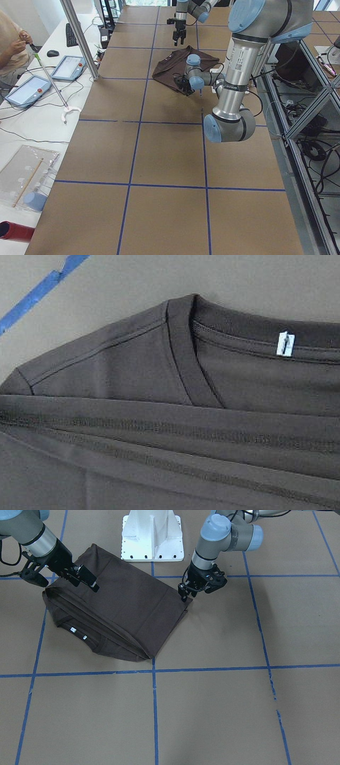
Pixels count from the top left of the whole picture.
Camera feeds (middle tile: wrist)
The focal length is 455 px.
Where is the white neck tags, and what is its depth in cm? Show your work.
Position in the image: (285, 343)
Edge pixels: (283, 356), (287, 331)
Size in pixels = sqrt((287 - 283)^2 + (356 - 331)^2) = 25 px
Actual size: about 1.5 cm
Distance = focal length * actual size / size in pixels = 455 * 1.5 / 25 = 27.3 cm
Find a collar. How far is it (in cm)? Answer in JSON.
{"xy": [328, 339], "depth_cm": 26.3}
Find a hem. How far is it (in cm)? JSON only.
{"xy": [278, 446], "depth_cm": 28.2}
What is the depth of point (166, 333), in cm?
29.9
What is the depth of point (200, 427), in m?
0.300
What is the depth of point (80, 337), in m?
0.322
